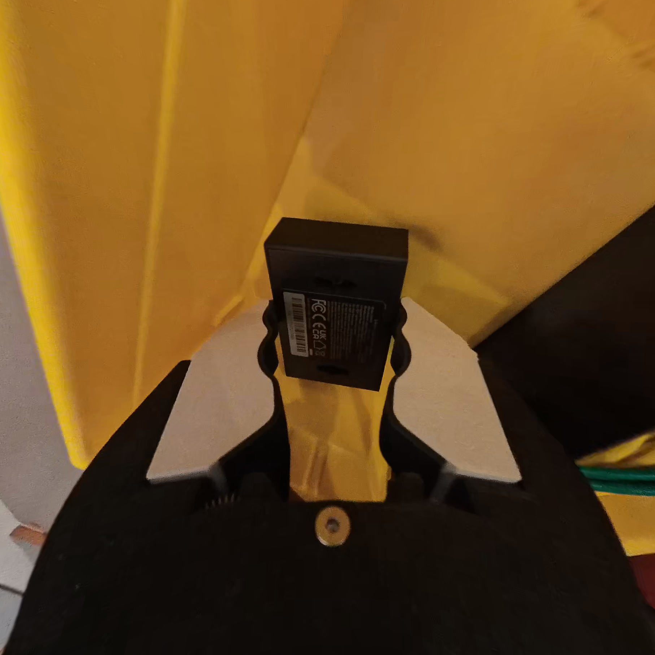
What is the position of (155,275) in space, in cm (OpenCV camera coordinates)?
(-5.0, -1.5, 8.5)

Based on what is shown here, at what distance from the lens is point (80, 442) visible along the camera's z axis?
105mm

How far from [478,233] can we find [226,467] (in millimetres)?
131

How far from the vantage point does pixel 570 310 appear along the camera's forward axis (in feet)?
0.38

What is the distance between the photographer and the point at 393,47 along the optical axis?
9.7cm

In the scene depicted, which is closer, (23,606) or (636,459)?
(23,606)

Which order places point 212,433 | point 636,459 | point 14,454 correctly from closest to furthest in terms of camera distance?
point 212,433
point 636,459
point 14,454

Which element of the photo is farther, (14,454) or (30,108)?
(14,454)

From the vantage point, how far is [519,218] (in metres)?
0.12

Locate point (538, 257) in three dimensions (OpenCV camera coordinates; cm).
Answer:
(9.6, -3.2, 12.9)

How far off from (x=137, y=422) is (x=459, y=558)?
0.240 feet

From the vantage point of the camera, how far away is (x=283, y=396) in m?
0.17

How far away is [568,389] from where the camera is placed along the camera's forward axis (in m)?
0.10

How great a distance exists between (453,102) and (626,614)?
0.14m

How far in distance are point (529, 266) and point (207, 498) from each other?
15.2 cm

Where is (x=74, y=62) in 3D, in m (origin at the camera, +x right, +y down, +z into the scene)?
(-0.035, -0.036, 0.041)

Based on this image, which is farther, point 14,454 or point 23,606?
point 14,454

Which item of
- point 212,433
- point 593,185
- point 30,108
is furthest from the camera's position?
point 593,185

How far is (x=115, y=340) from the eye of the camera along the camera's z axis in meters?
0.09

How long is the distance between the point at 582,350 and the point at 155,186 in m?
0.14

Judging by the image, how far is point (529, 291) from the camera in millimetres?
139

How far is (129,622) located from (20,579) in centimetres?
476.5

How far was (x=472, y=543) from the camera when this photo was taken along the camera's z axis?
1.83 inches
